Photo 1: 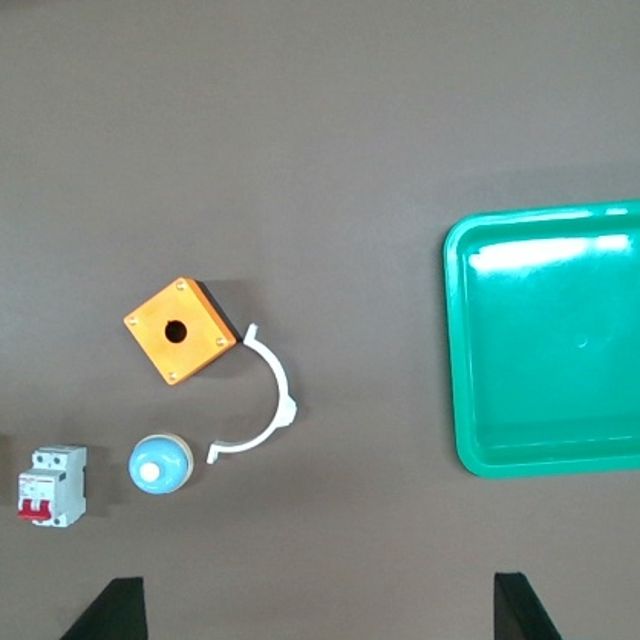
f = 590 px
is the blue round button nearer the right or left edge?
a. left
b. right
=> a
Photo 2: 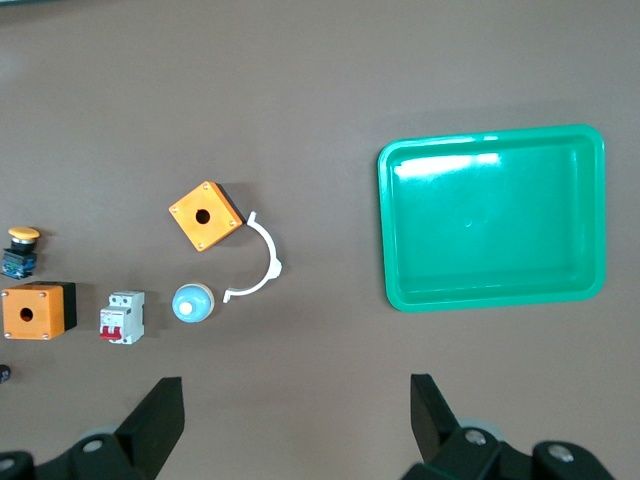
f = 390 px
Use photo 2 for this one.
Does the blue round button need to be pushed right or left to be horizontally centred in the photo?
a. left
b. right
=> b
